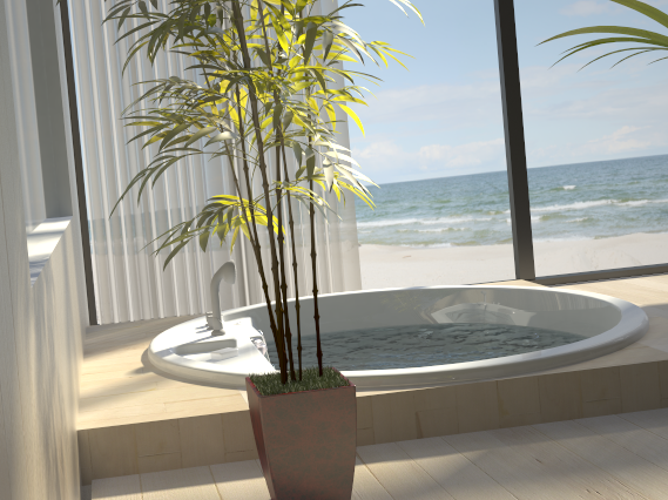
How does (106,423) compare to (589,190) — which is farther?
(589,190)

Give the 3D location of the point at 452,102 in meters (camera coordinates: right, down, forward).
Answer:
(1.73, -2.16, 15.35)

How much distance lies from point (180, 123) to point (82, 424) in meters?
0.85

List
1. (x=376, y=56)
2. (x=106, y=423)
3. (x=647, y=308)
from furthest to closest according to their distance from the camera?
(x=376, y=56), (x=647, y=308), (x=106, y=423)

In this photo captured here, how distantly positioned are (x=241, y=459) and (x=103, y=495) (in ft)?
1.20

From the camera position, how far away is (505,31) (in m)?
4.95

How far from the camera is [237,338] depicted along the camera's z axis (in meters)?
3.58

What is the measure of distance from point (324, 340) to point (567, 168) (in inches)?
474

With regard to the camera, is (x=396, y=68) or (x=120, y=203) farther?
(x=396, y=68)

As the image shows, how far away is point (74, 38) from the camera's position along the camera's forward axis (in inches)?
174

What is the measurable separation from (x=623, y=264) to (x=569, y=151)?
1.80 metres

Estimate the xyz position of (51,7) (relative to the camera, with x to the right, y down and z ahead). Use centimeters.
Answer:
(-100, -86, 356)

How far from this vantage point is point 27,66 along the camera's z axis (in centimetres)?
259

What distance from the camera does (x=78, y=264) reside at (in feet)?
12.2

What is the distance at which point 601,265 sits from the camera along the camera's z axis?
15.6 meters

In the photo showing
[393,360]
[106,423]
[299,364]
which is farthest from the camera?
[393,360]

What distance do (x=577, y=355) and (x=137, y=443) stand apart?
46.4 inches

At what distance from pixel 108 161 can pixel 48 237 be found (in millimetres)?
1983

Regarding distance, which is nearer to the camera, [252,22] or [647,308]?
[252,22]

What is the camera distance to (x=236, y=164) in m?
4.64

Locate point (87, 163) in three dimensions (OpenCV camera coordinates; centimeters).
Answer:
(-108, -38, 448)

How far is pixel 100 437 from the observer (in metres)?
2.51

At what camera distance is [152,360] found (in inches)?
128
